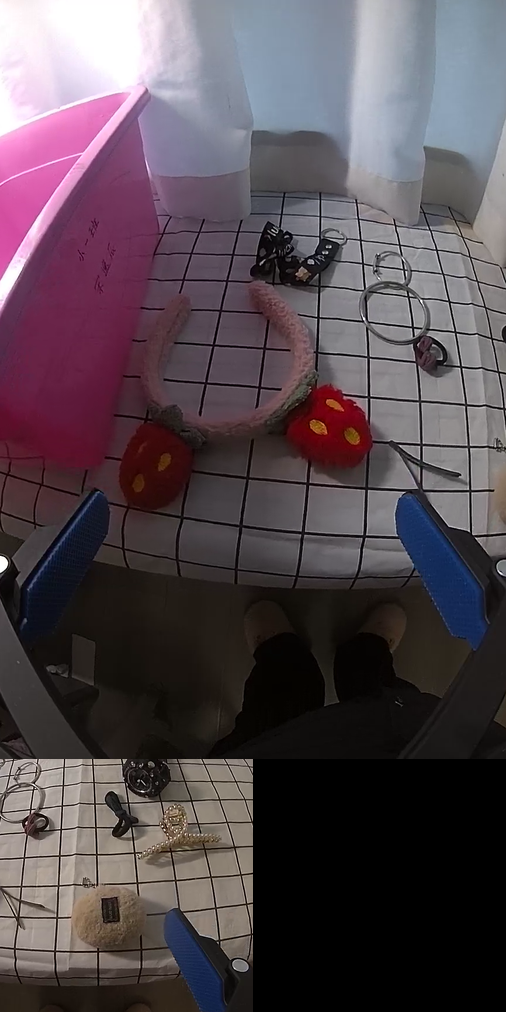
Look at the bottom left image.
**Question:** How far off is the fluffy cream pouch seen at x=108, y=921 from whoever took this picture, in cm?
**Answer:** 23.6 cm.

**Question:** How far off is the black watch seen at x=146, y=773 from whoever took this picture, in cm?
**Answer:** 29.7 cm.

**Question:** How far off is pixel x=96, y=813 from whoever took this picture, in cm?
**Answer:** 32.0 cm.

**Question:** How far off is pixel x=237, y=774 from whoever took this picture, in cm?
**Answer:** 36.0 cm.

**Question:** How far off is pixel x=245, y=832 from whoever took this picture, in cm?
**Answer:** 32.3 cm.

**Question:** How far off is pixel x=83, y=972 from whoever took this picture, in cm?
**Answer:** 26.0 cm.

